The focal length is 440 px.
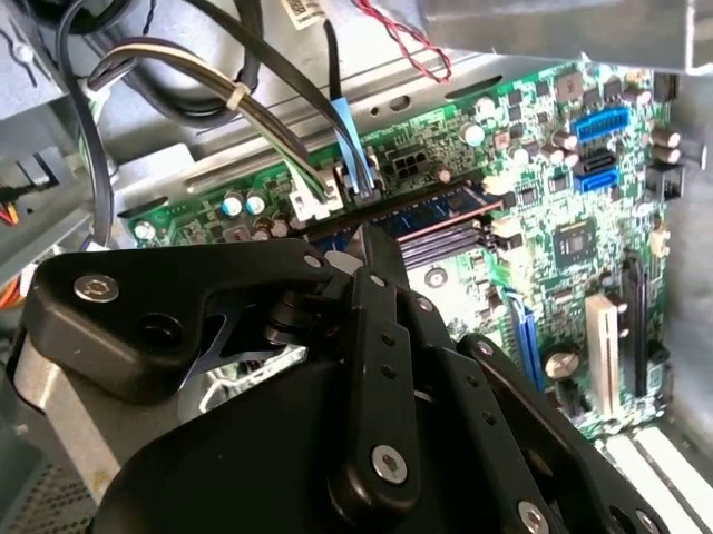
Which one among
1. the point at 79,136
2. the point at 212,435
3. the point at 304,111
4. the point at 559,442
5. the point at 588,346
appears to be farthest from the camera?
the point at 588,346

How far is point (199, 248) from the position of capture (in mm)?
95

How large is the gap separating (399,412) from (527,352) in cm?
18.9

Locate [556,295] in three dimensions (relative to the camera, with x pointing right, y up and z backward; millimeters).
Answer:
(107, -16, -234)

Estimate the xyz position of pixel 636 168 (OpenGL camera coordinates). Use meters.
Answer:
(0.133, 0.046, -0.206)

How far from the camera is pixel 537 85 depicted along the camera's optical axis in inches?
7.20

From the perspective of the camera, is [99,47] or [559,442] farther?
[99,47]

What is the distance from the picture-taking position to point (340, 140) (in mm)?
170

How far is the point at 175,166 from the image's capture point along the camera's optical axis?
0.621 ft

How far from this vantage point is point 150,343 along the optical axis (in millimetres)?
67

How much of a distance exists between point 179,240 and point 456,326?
14.6cm

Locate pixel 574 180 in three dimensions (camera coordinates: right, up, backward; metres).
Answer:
(0.102, 0.040, -0.204)

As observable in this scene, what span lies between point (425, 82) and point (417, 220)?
6.1 cm

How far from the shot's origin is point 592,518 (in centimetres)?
7.6

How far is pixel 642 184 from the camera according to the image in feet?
0.69

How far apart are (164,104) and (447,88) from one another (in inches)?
4.67

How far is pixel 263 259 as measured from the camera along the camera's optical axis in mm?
104

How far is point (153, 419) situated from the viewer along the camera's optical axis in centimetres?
6.6

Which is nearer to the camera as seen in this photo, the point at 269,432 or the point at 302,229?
the point at 269,432

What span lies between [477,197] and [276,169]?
85mm

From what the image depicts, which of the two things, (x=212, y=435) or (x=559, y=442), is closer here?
(x=212, y=435)

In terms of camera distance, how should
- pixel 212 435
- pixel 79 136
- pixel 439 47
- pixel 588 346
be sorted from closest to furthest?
pixel 212 435
pixel 79 136
pixel 439 47
pixel 588 346

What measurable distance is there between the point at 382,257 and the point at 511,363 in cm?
5.2
